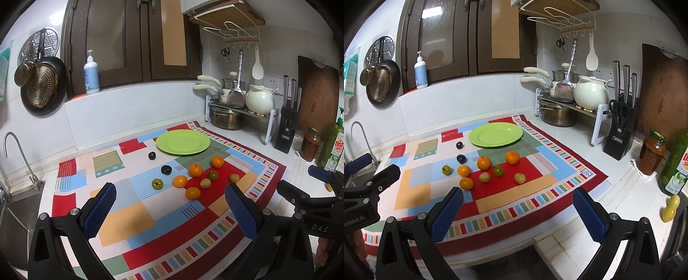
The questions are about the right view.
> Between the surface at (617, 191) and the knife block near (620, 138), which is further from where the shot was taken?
The knife block near (620, 138).
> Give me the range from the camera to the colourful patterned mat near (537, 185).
313 mm.
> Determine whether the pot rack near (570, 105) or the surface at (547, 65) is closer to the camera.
The pot rack near (570, 105).
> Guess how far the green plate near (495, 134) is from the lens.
544 mm.
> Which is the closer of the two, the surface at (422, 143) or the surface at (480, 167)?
The surface at (480, 167).
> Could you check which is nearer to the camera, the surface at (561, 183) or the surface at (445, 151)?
The surface at (561, 183).
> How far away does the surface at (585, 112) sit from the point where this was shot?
438 mm.
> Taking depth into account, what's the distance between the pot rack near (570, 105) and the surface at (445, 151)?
525 mm.
